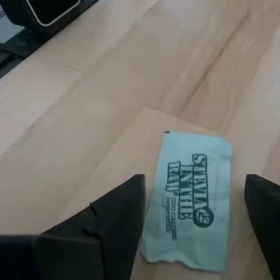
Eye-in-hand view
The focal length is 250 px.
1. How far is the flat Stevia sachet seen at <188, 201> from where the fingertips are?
0.3 inches
